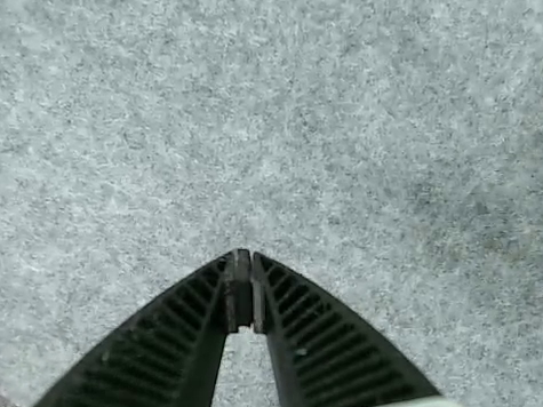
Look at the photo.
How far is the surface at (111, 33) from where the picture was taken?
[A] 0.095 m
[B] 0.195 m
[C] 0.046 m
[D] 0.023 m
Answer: [B]
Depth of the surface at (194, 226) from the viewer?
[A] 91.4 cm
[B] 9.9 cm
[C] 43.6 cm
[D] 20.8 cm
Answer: [D]
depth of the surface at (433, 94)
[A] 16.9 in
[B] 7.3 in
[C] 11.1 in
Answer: [B]
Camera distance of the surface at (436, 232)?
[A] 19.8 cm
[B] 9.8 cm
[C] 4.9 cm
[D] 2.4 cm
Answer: [A]
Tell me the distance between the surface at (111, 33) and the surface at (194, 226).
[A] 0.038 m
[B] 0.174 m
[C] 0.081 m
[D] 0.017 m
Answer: [C]
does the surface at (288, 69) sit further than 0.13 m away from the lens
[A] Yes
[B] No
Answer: [A]
